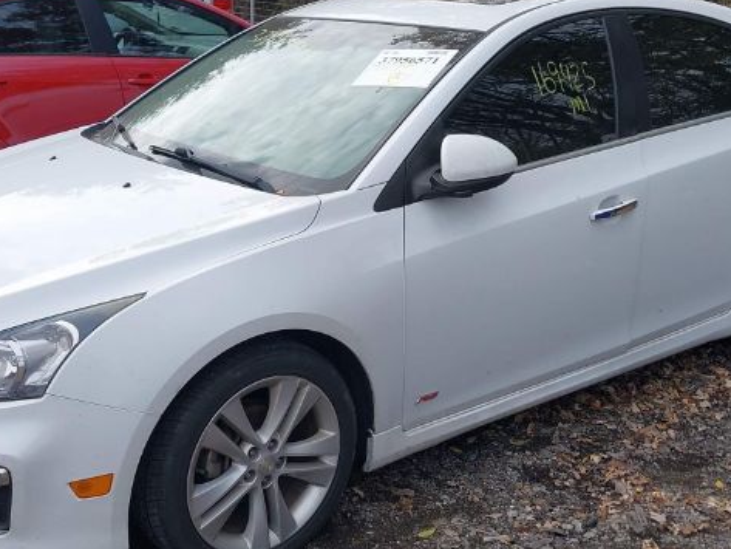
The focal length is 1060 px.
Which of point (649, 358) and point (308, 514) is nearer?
point (308, 514)

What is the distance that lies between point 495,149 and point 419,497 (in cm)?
127

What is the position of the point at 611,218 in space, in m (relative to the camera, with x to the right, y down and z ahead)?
(0.90, -0.20, 3.98)

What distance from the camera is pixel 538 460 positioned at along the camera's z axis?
409 cm

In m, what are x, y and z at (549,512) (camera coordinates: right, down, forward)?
(0.64, 0.83, 3.72)

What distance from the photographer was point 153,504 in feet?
9.86

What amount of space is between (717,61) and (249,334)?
258 centimetres

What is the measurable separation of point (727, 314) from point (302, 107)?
6.90 ft

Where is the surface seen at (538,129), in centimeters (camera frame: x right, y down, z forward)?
(62, -52, 388)

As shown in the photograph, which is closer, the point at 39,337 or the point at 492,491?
the point at 39,337

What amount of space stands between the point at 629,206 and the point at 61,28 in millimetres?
4098

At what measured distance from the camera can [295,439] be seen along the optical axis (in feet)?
11.0

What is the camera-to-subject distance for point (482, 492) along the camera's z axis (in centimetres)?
385

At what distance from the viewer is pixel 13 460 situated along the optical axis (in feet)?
9.13

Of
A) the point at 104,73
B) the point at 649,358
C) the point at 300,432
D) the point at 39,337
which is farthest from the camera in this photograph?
the point at 104,73

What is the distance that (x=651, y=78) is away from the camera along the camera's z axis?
14.0 ft

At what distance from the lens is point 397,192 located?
3.45 m

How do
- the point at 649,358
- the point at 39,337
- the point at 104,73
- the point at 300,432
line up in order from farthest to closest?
the point at 104,73 > the point at 649,358 > the point at 300,432 > the point at 39,337

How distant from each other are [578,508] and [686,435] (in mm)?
805

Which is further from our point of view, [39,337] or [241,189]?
[241,189]

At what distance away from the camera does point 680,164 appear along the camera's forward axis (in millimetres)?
4217

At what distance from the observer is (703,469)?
4.06 m

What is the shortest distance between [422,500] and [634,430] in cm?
105
